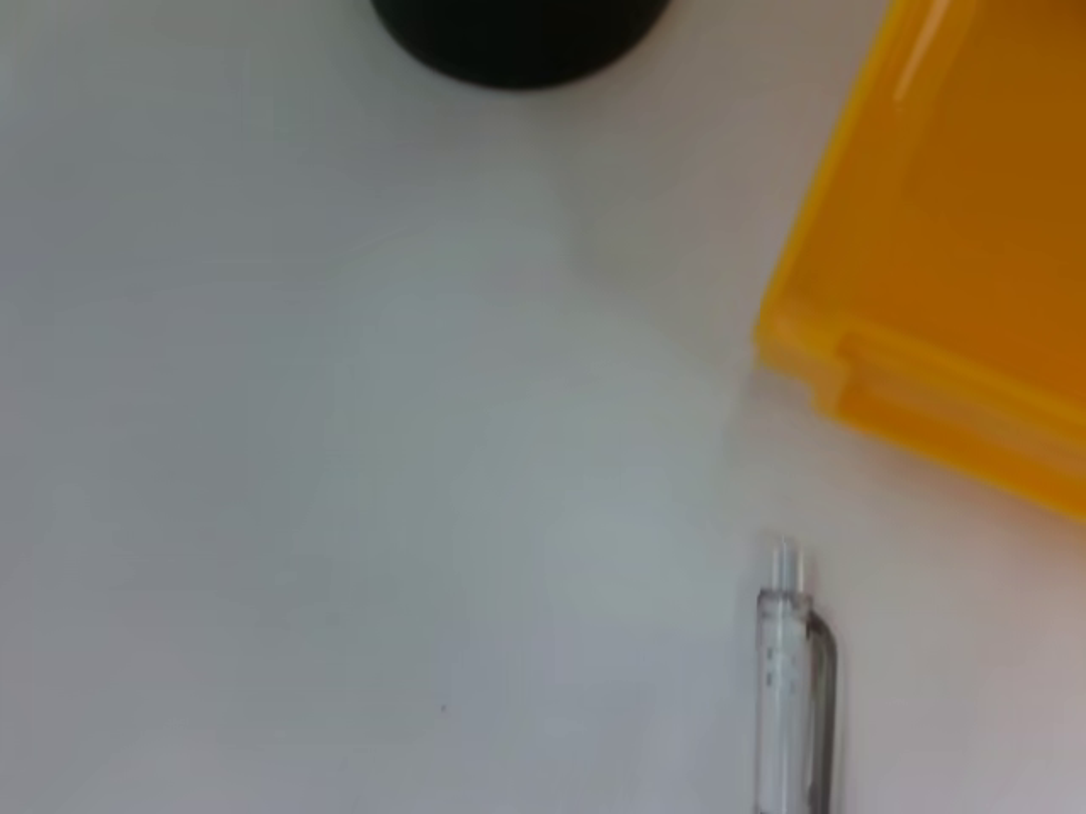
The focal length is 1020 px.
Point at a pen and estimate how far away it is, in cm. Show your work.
Location: (798, 645)
Endpoints: (758, 676), (834, 677)
Span in the image = sqrt((834 - 758)^2 + (677 - 676)^2) = 76 px
True span: about 1.6 cm
Distance from the camera = focal length * true span / span in the image = 1020 * 1.6 / 76 = 21.5 cm
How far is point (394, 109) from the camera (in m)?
0.25
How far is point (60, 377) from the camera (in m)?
0.24
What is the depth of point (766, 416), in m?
0.23
